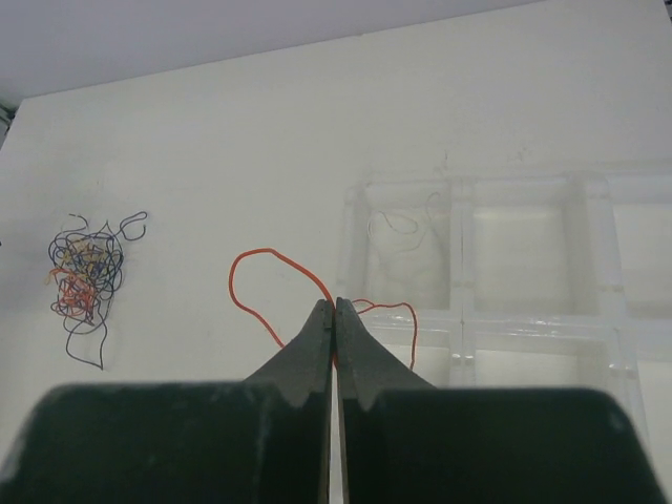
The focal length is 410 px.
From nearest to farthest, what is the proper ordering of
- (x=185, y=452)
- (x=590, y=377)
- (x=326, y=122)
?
(x=185, y=452) < (x=590, y=377) < (x=326, y=122)

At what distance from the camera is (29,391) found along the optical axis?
0.545 metres

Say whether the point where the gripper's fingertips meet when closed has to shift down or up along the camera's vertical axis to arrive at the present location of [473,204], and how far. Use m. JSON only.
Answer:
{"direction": "up", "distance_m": 0.071}

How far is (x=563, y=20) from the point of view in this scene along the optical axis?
560 mm

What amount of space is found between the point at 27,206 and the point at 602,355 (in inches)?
33.15

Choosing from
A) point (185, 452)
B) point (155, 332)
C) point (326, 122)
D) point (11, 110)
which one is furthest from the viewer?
point (11, 110)

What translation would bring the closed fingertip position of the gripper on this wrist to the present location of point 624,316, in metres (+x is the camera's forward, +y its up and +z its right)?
(0.184, -0.031, 0.237)

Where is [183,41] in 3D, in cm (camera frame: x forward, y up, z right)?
(67.8, 36.1, -25.7)

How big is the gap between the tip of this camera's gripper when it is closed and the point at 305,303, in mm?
348

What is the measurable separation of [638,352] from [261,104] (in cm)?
57.9

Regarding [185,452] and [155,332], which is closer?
[185,452]

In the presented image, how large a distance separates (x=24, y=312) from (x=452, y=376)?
0.615 metres

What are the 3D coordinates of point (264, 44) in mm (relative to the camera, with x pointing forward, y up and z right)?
(677, 355, -122)

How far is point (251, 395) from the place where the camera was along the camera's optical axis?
0.033m

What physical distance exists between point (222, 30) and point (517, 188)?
1.719 ft

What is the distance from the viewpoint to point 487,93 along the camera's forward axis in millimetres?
544

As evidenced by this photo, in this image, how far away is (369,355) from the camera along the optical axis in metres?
0.092

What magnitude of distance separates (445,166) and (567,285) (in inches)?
7.90

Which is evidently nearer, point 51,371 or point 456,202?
point 456,202

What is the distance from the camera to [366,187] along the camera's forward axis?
0.484m

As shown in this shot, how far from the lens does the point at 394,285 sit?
471 millimetres

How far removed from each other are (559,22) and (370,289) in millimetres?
457

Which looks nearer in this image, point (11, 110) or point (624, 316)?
point (624, 316)

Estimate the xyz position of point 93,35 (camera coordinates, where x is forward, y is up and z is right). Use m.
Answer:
(0.672, 0.369, -0.403)

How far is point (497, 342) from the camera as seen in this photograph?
1.297ft

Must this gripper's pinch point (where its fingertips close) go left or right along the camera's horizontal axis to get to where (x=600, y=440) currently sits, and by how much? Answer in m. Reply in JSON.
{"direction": "right", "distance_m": 0.021}

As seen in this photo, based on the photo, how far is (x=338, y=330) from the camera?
11.1 centimetres
